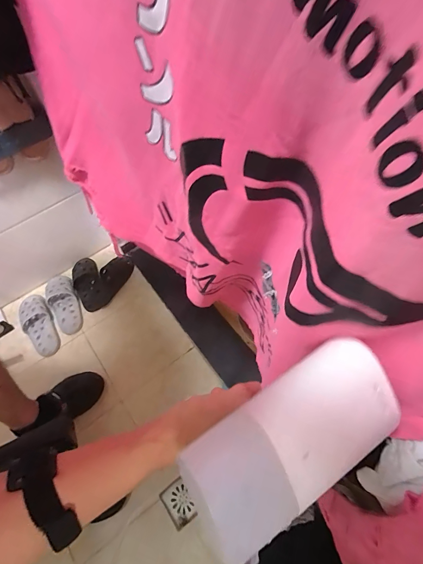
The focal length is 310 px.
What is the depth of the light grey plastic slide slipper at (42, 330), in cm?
113.8
